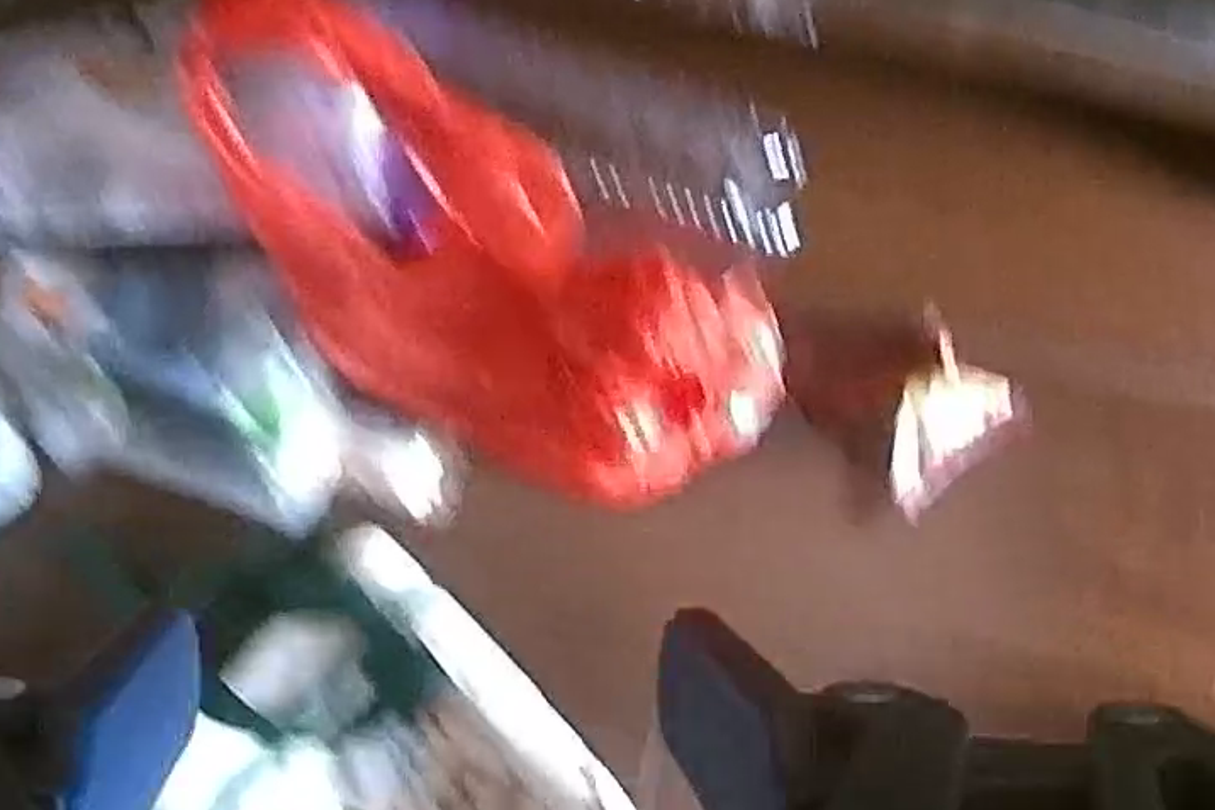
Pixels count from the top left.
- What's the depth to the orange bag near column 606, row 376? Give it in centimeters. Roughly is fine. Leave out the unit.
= 36
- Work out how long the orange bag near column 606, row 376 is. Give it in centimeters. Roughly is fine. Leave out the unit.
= 20
